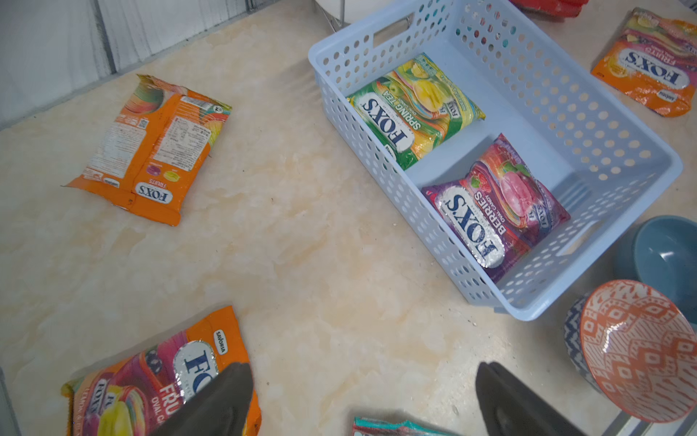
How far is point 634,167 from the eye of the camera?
0.914 ft

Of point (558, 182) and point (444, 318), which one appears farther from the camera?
point (558, 182)

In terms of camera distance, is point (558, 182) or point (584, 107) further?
point (558, 182)

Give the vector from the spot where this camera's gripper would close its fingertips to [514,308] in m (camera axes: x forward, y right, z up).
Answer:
(0.108, 0.132, -0.011)

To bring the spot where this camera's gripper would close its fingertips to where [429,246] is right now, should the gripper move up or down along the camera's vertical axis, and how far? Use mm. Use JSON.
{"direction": "up", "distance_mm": 32}

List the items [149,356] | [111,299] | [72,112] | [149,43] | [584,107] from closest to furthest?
[149,356] → [111,299] → [584,107] → [72,112] → [149,43]

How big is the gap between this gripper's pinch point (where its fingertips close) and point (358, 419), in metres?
0.19

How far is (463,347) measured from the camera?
0.27 meters

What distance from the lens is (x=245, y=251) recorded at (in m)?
0.28

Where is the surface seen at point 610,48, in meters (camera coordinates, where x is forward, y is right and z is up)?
(0.399, 0.414, 0.280)

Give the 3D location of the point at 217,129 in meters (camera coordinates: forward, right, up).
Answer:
(0.309, -0.176, 0.119)

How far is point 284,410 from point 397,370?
121 mm

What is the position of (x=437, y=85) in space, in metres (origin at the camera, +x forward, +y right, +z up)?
(0.329, 0.110, 0.182)

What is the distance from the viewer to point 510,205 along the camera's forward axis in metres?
0.28

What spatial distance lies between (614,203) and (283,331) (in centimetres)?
38.2

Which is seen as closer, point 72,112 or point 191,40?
point 72,112

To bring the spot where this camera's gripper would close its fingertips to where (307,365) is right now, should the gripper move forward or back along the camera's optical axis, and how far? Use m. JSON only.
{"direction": "forward", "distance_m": 0.161}

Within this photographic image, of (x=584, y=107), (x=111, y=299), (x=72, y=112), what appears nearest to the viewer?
(x=111, y=299)

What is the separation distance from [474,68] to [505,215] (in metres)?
0.23

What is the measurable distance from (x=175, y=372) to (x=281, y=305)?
0.11 meters

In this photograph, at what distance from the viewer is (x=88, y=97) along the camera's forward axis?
1.077ft

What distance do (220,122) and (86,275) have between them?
0.22 metres

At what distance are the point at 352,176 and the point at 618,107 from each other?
11.82 inches

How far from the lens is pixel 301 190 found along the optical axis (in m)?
0.31

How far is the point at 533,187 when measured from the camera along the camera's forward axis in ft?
0.95

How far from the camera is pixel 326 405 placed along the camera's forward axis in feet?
0.81

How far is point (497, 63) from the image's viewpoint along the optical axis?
33.7 cm
